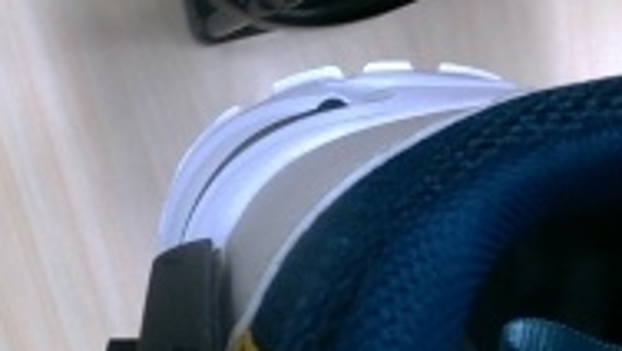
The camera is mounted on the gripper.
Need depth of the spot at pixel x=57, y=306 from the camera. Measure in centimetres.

42.0 centimetres

